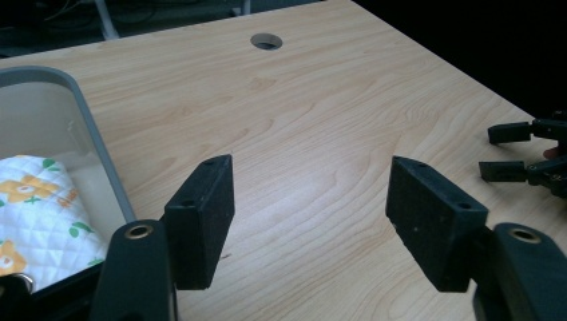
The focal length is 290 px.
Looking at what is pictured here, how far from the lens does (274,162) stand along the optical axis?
0.30 meters

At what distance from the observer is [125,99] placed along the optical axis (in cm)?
32.9

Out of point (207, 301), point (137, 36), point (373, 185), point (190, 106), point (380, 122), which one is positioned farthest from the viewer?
point (137, 36)

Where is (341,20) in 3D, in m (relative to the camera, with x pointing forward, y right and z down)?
(0.521, 0.104, -0.253)

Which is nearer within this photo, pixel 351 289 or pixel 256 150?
pixel 351 289

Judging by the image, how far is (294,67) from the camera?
0.41 meters

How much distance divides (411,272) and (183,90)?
311mm

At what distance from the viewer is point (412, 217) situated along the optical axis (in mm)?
87

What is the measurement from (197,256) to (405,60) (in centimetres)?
48.4

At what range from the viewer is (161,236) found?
0.06 meters

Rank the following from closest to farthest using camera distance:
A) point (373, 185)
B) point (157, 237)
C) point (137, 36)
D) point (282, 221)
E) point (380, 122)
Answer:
point (157, 237) < point (282, 221) < point (373, 185) < point (380, 122) < point (137, 36)

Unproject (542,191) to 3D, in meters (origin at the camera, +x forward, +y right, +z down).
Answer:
(0.327, 0.293, 0.035)

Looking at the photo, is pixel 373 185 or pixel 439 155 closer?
pixel 373 185

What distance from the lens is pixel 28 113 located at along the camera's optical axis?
0.750 feet

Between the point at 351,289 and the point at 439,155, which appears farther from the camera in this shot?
the point at 439,155

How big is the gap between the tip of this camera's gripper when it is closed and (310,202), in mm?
167

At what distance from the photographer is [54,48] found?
138.2 centimetres

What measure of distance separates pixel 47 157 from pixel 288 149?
22.3cm

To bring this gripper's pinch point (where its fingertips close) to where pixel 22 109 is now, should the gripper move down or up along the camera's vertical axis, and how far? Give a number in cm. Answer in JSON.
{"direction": "up", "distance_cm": 4.8}

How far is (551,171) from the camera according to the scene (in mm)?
270

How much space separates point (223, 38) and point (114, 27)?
127.3 centimetres

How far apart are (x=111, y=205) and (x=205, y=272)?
0.21 m

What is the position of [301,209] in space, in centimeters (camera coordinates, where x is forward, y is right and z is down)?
(27.1, 1.7, 4.5)

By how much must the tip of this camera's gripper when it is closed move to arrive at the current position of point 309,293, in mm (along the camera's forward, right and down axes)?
(113, 11, 96)

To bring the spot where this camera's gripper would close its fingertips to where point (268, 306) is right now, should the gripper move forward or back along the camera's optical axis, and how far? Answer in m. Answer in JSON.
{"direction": "forward", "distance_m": 0.103}

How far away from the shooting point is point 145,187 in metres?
0.26

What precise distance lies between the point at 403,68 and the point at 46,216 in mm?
464
